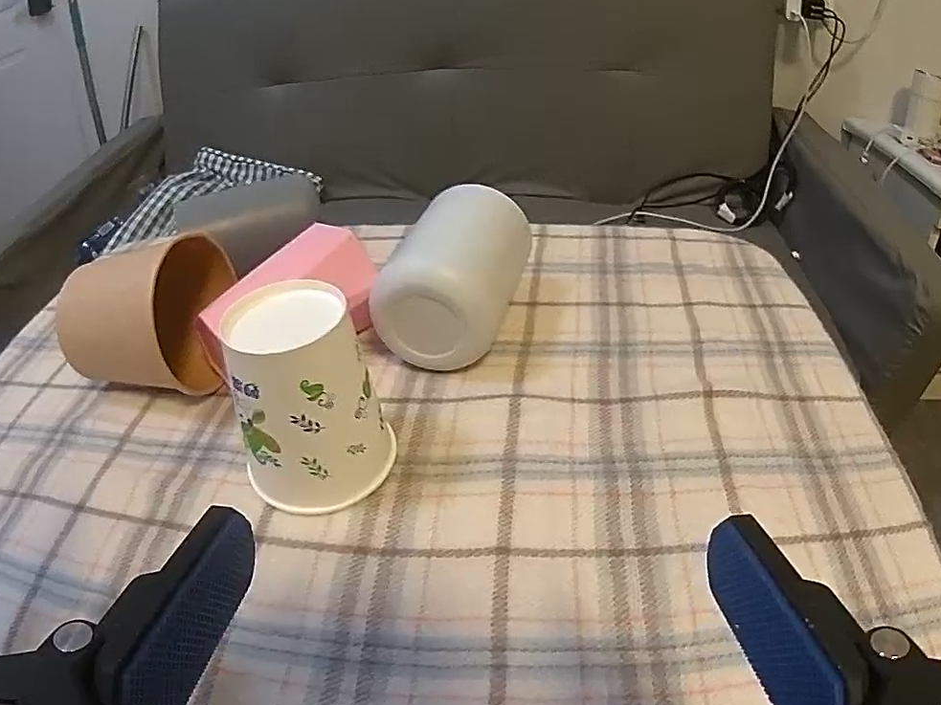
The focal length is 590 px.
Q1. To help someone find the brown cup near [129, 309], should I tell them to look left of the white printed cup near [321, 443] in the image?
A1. yes

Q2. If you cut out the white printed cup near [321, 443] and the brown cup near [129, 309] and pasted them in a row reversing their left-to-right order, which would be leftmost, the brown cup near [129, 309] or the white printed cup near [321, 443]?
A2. the white printed cup

